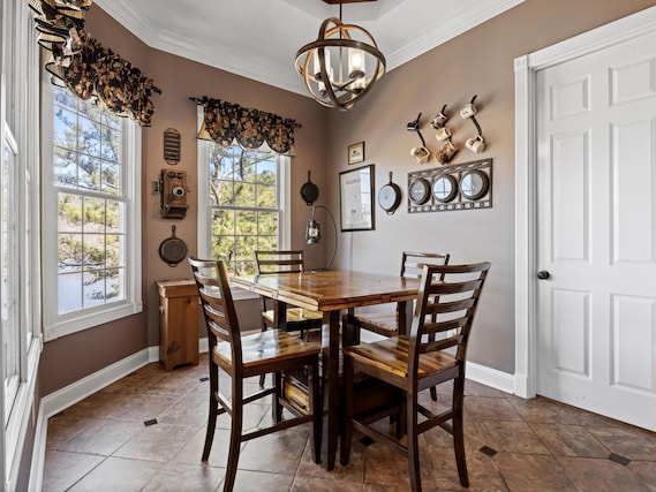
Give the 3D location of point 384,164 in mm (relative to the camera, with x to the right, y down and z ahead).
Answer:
(602, -869, 3663)

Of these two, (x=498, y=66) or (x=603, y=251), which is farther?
(x=498, y=66)

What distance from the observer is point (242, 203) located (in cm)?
384

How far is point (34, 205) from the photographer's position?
6.80ft

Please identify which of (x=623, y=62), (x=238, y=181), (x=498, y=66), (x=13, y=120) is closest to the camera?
(x=13, y=120)

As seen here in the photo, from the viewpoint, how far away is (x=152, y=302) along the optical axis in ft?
10.5

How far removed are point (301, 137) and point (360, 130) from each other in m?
0.74

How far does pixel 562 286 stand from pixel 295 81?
3.44 m

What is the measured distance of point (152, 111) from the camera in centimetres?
300

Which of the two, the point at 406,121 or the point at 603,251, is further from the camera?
the point at 406,121

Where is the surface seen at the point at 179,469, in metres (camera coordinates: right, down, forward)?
(-0.75, 1.12, 1.75)

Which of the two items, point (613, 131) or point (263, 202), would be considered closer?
point (613, 131)

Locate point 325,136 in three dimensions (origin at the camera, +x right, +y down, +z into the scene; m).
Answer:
(-0.03, -1.40, 4.44)

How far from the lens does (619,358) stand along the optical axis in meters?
2.16

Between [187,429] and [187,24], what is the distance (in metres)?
3.26

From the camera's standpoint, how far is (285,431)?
2.10m

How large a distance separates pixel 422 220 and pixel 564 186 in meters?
1.17

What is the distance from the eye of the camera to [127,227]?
3.05 metres

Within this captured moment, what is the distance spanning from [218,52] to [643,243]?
388 cm

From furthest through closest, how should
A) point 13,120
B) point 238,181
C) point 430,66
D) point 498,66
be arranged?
point 238,181
point 430,66
point 498,66
point 13,120

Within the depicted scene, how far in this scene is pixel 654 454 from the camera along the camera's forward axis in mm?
1815

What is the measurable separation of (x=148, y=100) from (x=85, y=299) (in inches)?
66.8

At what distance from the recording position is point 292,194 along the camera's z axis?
13.6ft
